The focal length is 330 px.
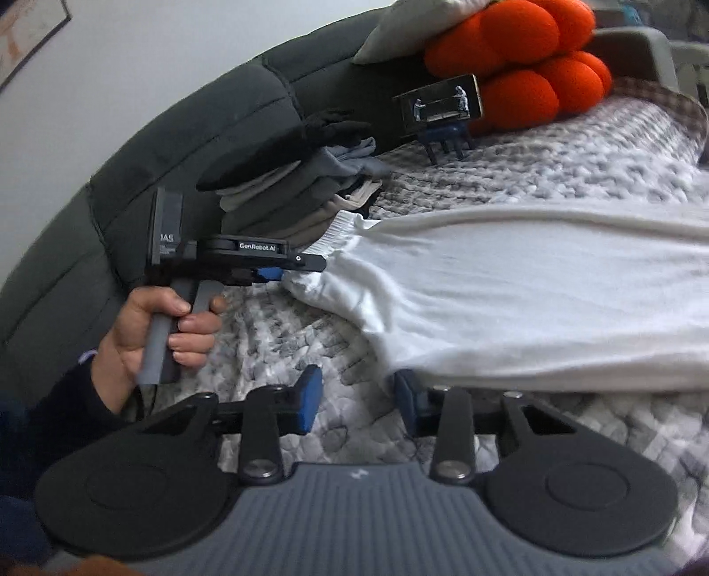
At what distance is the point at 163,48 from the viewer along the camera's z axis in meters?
0.66

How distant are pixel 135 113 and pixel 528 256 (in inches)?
41.61

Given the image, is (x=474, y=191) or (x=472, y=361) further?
(x=474, y=191)

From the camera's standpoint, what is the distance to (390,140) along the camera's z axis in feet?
2.25

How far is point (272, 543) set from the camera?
0.124 feet

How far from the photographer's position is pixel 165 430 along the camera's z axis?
7.1 centimetres

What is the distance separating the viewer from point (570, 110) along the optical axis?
0.38 metres

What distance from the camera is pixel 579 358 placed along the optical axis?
0.385ft

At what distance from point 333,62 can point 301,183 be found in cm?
48.9

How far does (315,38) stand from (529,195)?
2.505 feet

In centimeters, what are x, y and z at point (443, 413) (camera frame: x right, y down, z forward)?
(2.3, 3.1, 8.1)

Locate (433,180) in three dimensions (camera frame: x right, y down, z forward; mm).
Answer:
(107, -158, 432)

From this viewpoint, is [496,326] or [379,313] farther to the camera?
[379,313]

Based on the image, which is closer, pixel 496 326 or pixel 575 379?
pixel 575 379

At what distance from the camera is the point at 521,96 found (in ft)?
1.28

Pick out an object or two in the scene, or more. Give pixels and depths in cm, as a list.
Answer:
- dark headboard [177,146]: 62.1 cm
- blue stand [445,133]: 44.3 cm
- grey pillow [411,26]: 44.0 cm

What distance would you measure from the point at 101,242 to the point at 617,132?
1.08 meters

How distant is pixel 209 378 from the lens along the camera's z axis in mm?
311
